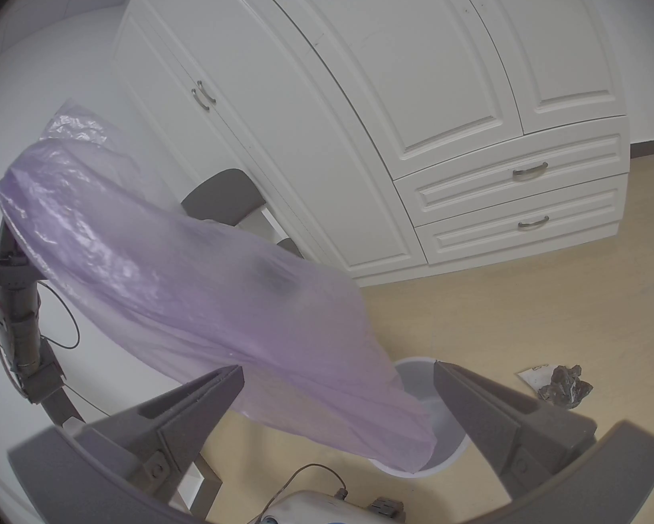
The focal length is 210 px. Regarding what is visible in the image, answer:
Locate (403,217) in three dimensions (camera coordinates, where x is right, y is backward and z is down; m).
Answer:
(0.257, -0.666, -0.150)

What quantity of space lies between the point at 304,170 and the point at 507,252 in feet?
2.566

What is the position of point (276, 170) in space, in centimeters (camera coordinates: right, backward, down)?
(-18.5, -70.3, -33.0)

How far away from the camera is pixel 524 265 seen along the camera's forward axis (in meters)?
0.565

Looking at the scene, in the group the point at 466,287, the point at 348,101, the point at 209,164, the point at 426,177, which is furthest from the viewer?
the point at 209,164

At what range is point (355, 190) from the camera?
0.661m

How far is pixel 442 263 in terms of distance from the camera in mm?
744

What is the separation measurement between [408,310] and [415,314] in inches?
1.31

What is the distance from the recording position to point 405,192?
1.976 feet

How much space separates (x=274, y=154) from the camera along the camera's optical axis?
65.9 centimetres

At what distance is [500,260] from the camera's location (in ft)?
2.076

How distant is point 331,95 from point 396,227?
0.468 metres

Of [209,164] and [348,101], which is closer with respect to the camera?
[348,101]

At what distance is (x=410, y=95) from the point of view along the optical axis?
41.0 cm

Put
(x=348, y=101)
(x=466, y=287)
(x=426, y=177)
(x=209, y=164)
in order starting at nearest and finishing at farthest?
(x=348, y=101) → (x=426, y=177) → (x=466, y=287) → (x=209, y=164)

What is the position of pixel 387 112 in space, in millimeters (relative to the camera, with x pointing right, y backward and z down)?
(156, -462, -393)

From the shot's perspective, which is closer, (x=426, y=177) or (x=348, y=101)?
(x=348, y=101)

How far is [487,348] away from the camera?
0.480 meters

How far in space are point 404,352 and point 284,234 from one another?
0.635 meters

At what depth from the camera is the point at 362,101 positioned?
1.510 ft

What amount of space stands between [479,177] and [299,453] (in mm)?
1041

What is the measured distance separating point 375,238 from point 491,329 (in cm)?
50.7
